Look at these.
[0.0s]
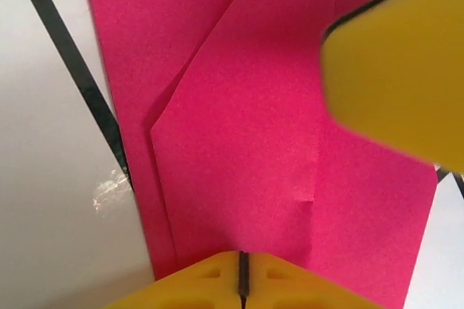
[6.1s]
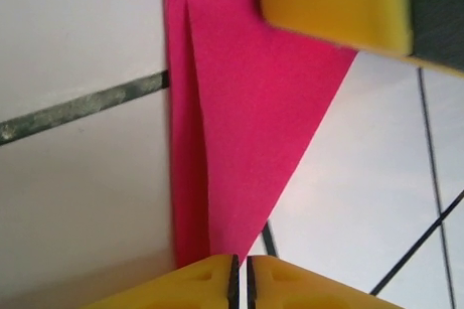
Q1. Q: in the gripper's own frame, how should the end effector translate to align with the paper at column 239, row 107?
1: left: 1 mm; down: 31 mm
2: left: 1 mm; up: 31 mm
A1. 2

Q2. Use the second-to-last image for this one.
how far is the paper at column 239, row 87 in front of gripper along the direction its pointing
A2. 29 mm.

